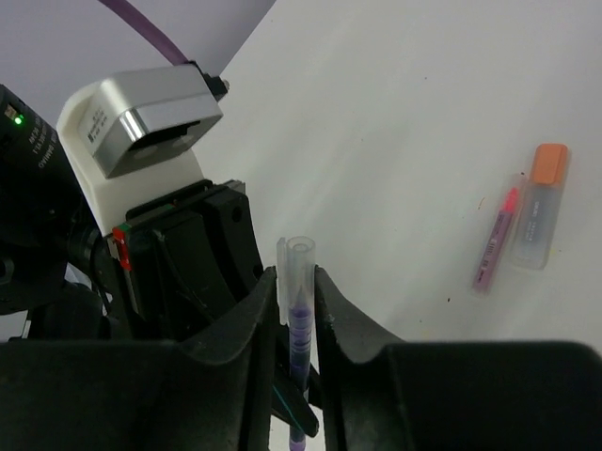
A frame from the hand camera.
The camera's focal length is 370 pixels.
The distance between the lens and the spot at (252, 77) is 61.3 centimetres.
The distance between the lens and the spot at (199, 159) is 58.8 centimetres.
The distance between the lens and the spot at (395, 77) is 46.2 centimetres.
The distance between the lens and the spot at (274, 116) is 54.2 centimetres.
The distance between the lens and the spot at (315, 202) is 43.8 centimetres.
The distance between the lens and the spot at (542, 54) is 37.8 centimetres.
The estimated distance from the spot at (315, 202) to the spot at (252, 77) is 29.8 centimetres.
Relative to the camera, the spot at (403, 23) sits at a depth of 49.7 centimetres.
